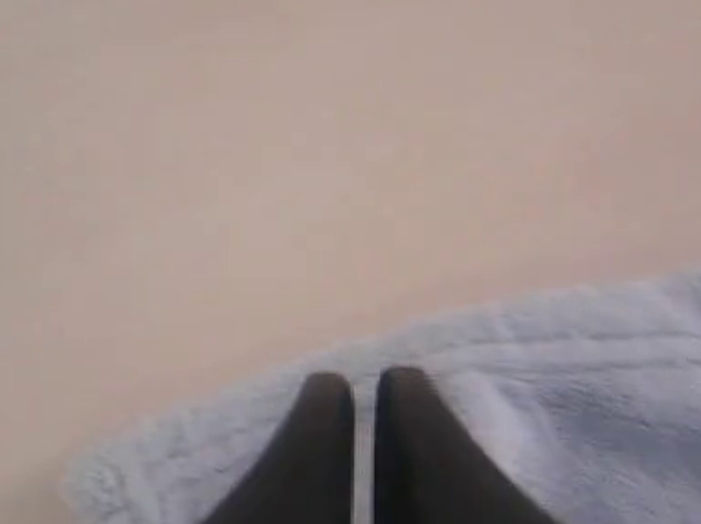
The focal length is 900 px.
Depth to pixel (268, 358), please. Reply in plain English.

That's 24.9 centimeters.

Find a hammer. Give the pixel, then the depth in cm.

I don't see any hammer in this image.

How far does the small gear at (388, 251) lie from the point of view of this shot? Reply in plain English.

No small gear in view, so I can't say.

